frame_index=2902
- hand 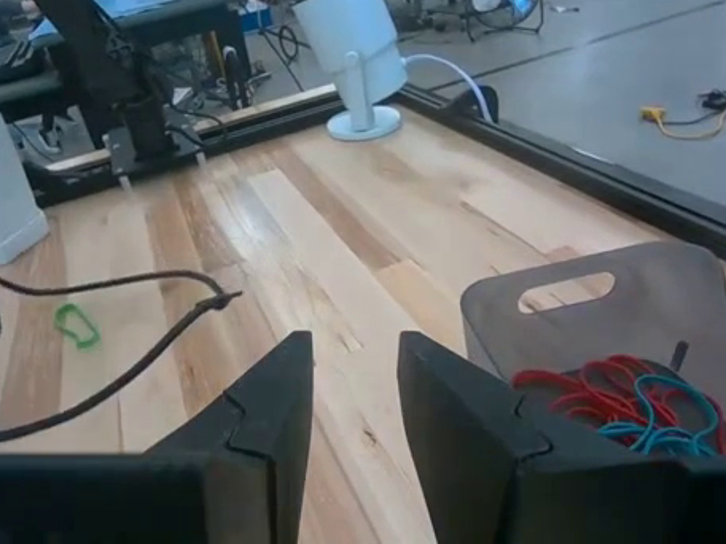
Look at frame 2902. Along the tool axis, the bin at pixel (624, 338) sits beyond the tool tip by 17 cm.
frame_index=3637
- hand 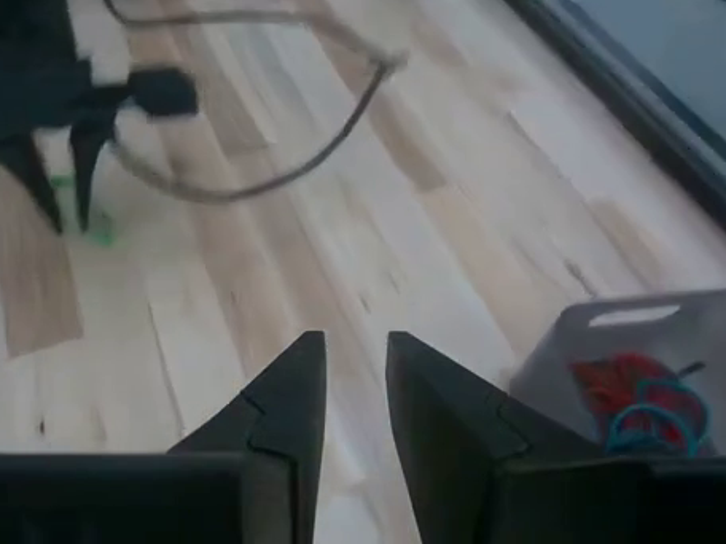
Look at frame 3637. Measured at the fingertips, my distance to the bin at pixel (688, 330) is 30 cm.
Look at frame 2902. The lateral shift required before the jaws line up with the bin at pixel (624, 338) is 17 cm to the right.
